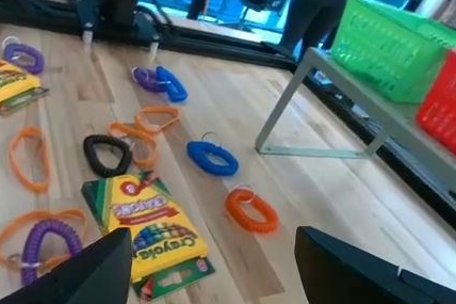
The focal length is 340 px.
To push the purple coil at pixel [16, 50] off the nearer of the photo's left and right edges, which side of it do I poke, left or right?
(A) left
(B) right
(B)
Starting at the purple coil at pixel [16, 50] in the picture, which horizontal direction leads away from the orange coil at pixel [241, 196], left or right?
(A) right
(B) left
(B)
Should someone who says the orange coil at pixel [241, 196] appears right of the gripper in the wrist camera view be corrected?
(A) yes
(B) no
(B)
